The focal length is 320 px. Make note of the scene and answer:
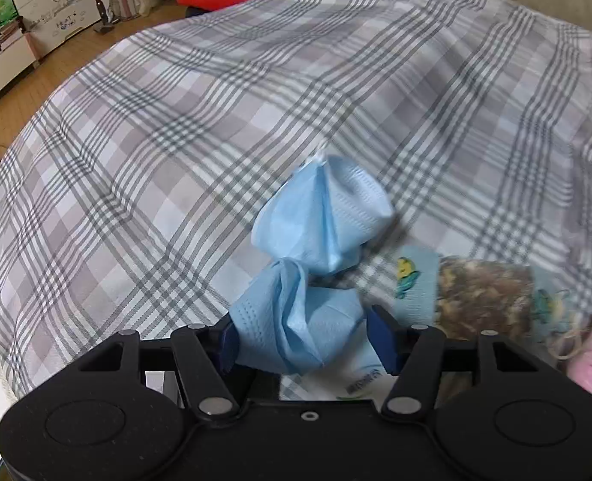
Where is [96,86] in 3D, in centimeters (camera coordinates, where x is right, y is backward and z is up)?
(-26.2, -32.2, 19.8)

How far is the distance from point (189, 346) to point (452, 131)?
289mm

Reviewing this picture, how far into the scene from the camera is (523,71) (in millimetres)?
278

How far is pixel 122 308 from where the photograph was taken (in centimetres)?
21.4

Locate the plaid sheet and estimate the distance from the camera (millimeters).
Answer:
[265, 107], 258 millimeters

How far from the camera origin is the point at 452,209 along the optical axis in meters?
0.230

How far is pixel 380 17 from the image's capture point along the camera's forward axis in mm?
298

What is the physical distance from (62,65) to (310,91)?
6.743 feet

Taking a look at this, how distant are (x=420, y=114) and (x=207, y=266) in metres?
0.227

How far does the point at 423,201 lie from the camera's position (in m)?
0.237

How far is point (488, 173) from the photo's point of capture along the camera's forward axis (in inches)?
9.55

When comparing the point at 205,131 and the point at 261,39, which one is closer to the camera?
the point at 205,131

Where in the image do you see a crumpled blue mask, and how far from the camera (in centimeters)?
(290, 315), 13.2 centimeters

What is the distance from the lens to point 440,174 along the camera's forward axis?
24.0cm

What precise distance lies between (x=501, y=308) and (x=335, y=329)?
4.19 inches

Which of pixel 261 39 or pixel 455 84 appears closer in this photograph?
pixel 455 84

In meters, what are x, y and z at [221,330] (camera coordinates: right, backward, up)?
(-0.027, -0.109, -0.032)

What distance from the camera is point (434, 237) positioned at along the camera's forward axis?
0.221 meters

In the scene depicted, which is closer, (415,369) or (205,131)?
(415,369)
